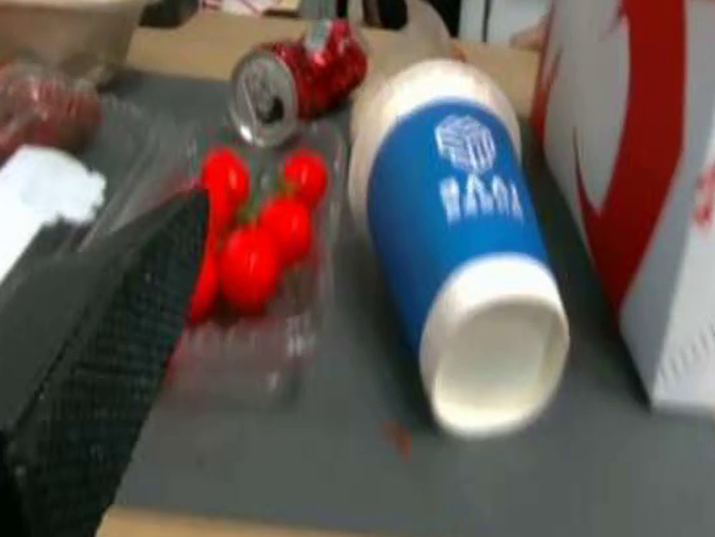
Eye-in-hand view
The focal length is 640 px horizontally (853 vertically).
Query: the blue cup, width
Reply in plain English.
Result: Best guess: 71 mm.
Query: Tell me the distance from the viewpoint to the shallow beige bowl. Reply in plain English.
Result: About 457 mm from the camera.
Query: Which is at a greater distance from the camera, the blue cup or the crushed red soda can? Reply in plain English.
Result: The crushed red soda can is further away.
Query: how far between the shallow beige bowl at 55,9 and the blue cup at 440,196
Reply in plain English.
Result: roughly 347 mm
